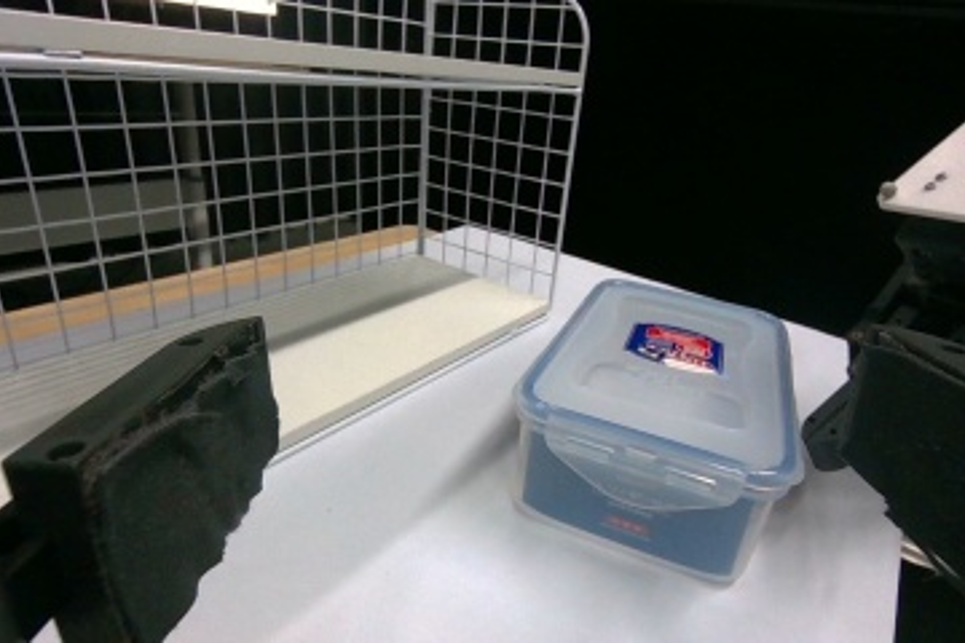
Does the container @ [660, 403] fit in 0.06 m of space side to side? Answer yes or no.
no

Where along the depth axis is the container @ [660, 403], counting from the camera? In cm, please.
27.2

